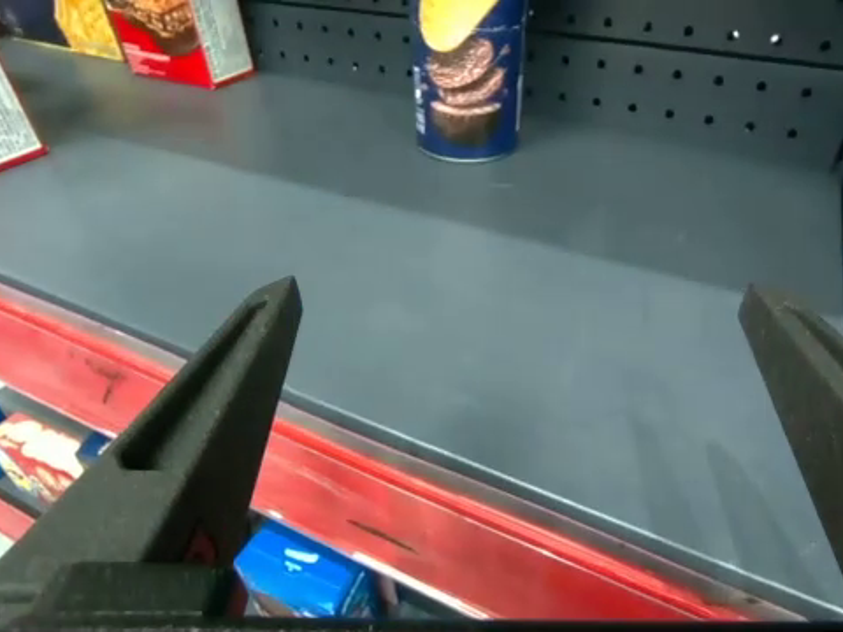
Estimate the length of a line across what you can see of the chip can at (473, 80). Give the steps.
Physical size ≈ 6.7 cm
Edges: (415, 80), (522, 80)
Size in pixels = 522 - 415 = 107 px
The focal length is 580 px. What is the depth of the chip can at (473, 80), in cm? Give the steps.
Depth = focal length · physical size / size in pixels = 580 · 6.7 / 107 = 36.3 cm
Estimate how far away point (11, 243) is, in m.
0.289
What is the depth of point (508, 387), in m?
0.223
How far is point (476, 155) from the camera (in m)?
0.369
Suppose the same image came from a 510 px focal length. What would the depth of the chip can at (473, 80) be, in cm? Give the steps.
Depth = focal length · physical size / size in pixels = 510 · 6.7 / 107 = 31.9 cm
